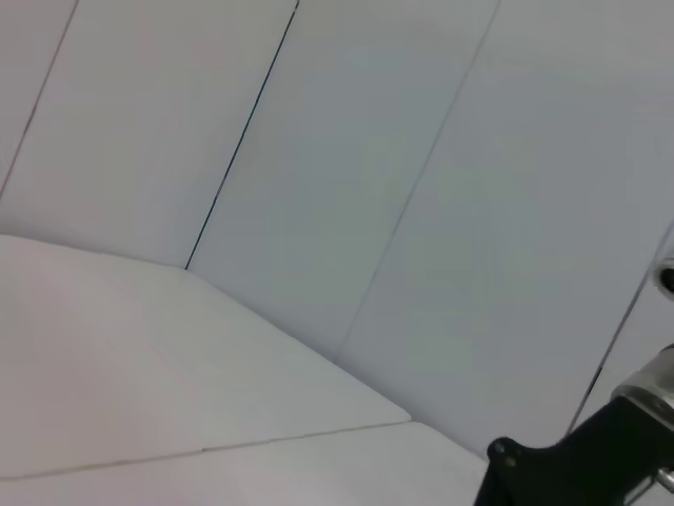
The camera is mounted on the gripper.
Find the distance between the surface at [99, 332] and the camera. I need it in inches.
30.8
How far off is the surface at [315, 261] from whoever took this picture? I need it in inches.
46.1
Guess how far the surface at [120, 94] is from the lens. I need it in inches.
41.5
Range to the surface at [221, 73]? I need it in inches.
46.1
